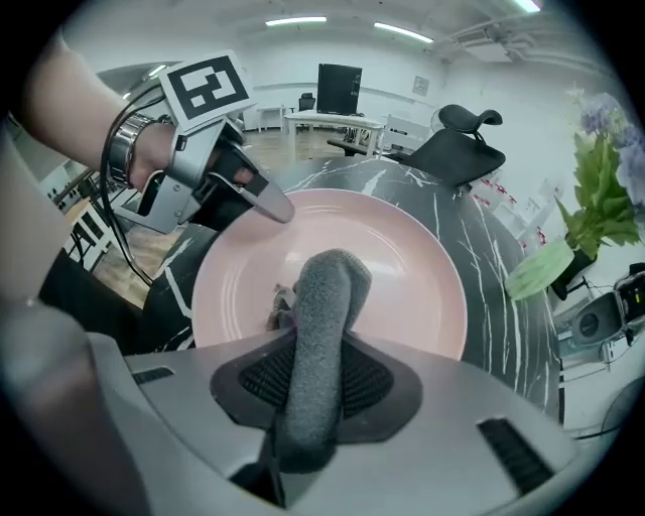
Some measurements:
### Locate a plate and estimate the distance from the camera (centimeters).
(403, 263), 17 cm

